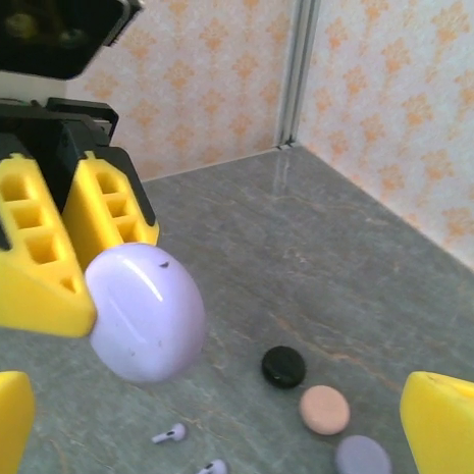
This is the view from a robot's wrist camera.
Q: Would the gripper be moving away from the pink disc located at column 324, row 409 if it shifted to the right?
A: no
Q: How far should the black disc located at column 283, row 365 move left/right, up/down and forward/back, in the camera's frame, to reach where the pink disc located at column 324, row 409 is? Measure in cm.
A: 3.6 cm to the right, 3.4 cm down and 3.5 cm back
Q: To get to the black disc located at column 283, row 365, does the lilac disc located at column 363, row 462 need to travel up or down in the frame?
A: up
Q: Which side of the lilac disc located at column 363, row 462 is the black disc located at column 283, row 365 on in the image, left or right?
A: left
